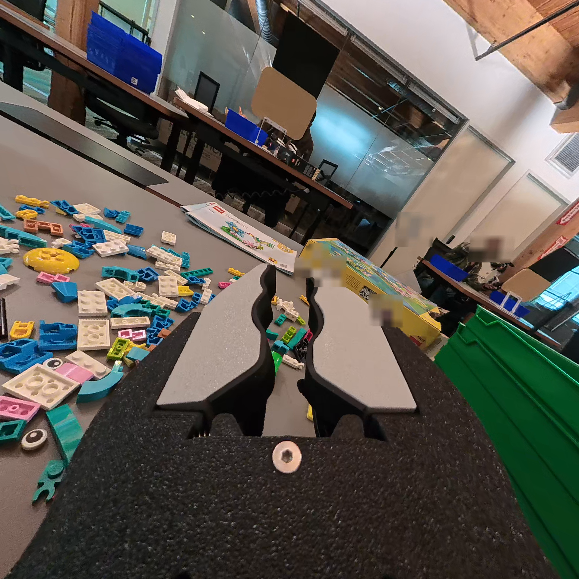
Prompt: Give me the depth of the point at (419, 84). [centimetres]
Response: About 308.7 centimetres.

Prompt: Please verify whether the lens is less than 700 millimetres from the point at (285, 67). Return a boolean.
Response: False

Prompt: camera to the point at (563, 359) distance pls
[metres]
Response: About 0.278 metres.

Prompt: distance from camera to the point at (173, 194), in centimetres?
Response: About 45.4 centimetres.

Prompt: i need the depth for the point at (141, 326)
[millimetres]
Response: About 182 millimetres.

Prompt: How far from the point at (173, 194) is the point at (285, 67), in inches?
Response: About 51.5 inches.

